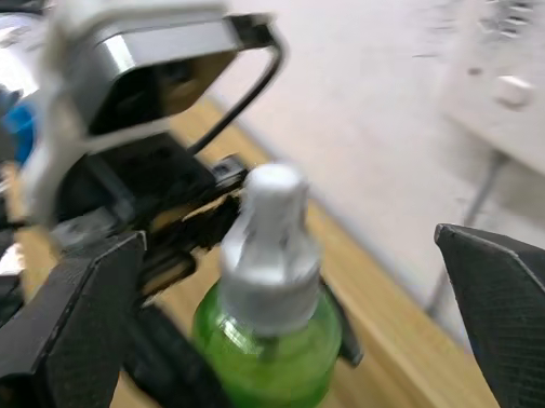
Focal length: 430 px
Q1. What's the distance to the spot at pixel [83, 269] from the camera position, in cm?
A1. 7.5 cm

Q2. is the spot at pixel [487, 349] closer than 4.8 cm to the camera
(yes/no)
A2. No

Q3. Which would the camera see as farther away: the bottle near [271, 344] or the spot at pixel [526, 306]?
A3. The bottle near [271, 344]

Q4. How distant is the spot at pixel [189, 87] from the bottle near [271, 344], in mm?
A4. 78 mm

